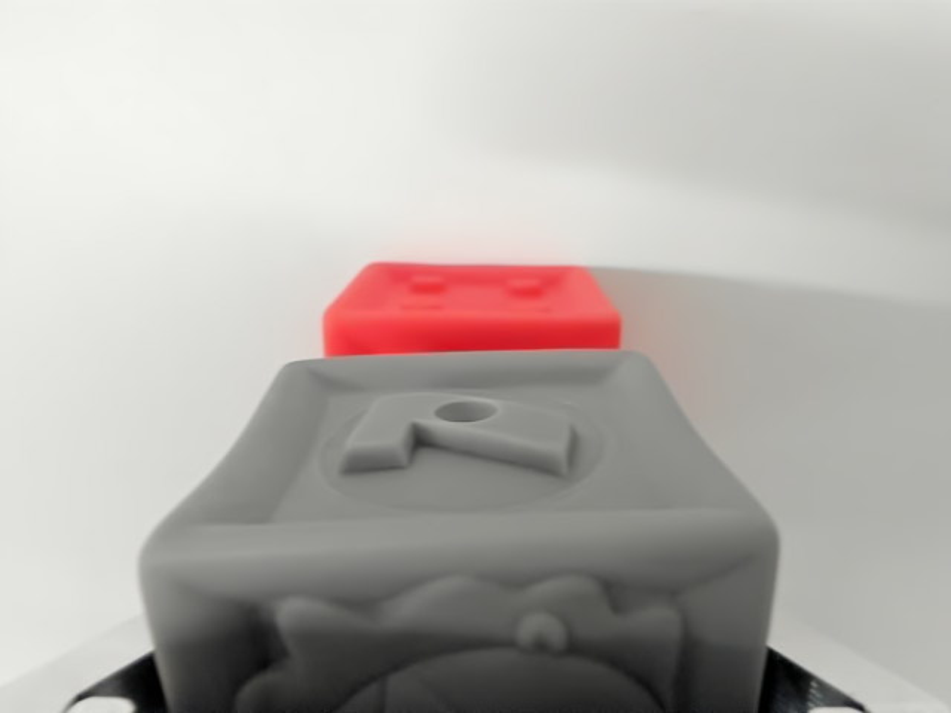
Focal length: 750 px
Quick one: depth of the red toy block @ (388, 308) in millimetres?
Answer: around 141 mm
